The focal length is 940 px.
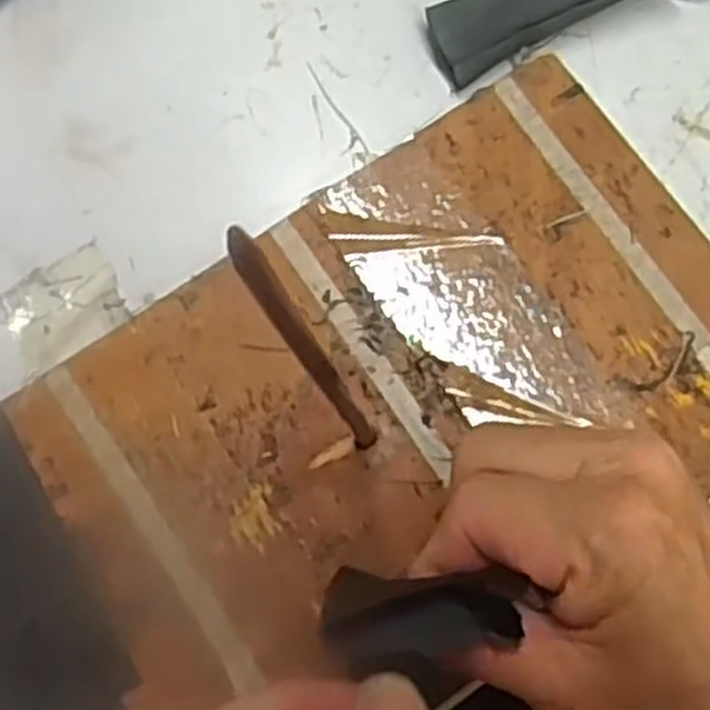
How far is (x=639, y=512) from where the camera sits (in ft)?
0.683

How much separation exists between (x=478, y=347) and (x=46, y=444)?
16.4 centimetres

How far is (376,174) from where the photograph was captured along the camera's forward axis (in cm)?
37.0

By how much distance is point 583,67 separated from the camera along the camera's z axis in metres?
0.388

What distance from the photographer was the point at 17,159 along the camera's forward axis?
1.272ft

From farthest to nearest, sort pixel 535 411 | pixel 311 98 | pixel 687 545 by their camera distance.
pixel 311 98 → pixel 535 411 → pixel 687 545

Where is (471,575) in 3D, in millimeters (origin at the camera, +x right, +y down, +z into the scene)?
(29, 53, 235)

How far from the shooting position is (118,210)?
0.381 m

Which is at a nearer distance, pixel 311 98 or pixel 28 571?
pixel 28 571

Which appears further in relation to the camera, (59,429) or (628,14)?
(628,14)

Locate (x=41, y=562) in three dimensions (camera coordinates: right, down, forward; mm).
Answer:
(-112, 73, 350)

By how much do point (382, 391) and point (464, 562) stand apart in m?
0.125

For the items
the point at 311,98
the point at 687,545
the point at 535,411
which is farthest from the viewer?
the point at 311,98

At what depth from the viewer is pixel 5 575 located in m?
0.352

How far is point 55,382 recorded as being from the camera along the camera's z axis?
35.8 centimetres

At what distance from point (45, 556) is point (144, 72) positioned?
0.198 m

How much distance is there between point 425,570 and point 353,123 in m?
0.208

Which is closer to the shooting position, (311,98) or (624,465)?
(624,465)

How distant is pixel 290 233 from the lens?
0.366 m

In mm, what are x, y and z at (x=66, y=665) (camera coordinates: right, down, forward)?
(-100, 107, 344)

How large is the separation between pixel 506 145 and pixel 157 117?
14.7 cm

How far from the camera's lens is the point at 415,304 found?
0.359 metres

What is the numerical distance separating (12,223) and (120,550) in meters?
0.141
